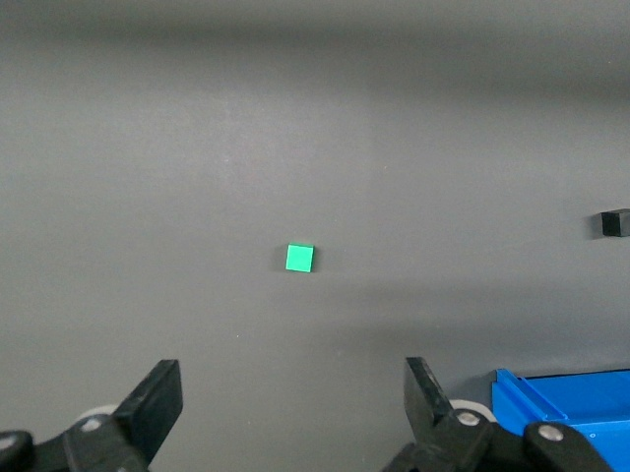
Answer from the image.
less depth (the spot at pixel (161,88) vs the spot at pixel (509,439)) - the spot at pixel (509,439)
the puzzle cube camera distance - no puzzle cube in view
green cube pixel - (299,258)
